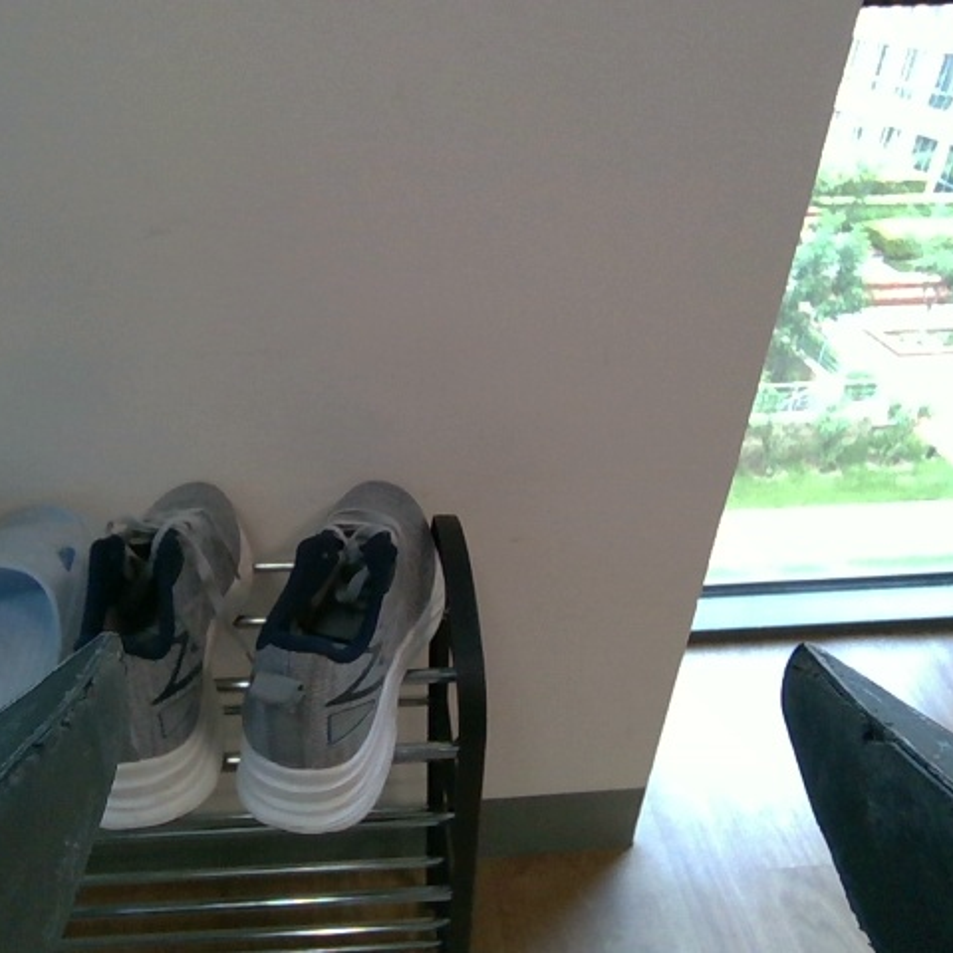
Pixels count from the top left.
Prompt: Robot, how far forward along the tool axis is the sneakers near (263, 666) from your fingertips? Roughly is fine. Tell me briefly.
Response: Something like 10 inches.

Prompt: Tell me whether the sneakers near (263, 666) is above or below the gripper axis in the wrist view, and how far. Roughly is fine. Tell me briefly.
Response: Estimate: 9 inches down.

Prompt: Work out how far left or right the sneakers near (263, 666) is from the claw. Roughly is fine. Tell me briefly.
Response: About 3 inches left.

